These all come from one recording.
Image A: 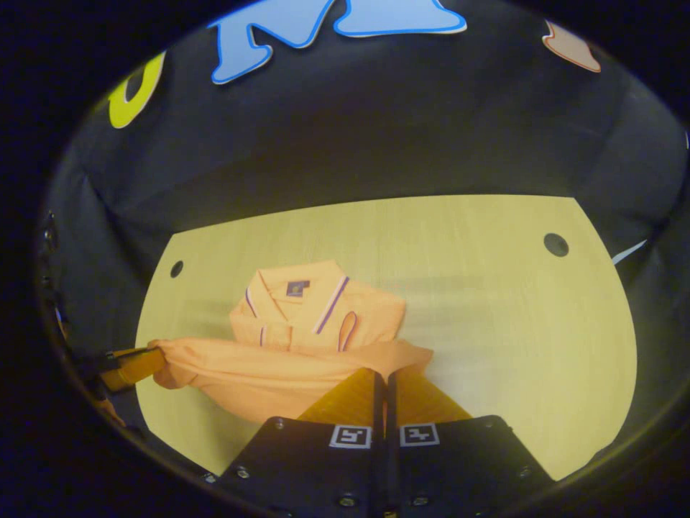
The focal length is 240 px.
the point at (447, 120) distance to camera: 0.26 m
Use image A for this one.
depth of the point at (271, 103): 0.26 m
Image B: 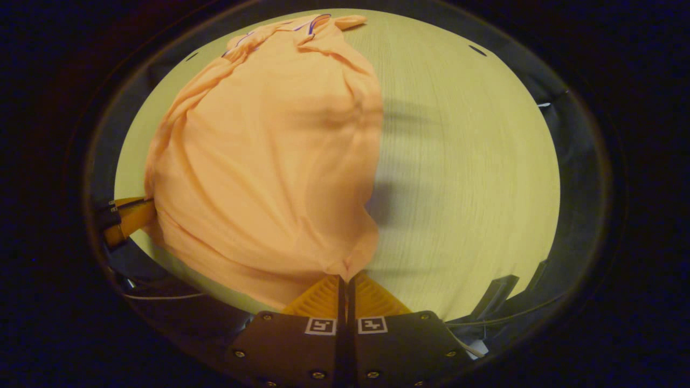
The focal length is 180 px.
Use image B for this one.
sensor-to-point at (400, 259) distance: 0.13 m
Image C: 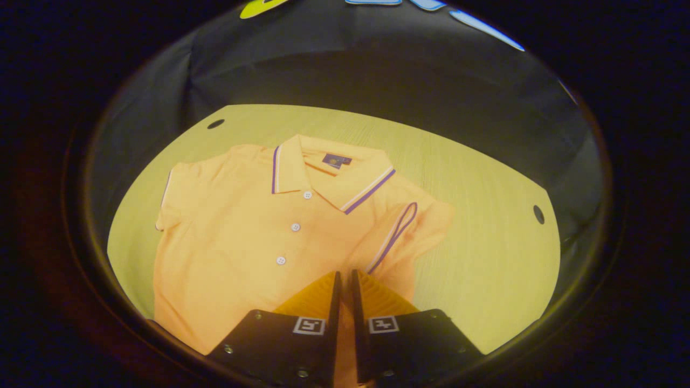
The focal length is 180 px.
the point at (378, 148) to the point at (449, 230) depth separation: 0.10 m
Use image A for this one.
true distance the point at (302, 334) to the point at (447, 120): 0.43 m
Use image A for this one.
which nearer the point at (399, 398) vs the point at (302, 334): the point at (399, 398)
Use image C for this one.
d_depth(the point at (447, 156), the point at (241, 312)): 0.18 m
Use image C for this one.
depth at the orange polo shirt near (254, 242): 0.16 m
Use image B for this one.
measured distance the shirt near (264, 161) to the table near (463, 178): 0.17 m
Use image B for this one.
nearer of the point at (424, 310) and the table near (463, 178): the point at (424, 310)
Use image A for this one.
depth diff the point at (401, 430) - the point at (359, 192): -0.39 m
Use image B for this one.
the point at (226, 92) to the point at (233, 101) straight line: 0.03 m
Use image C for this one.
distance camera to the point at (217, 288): 0.12 m
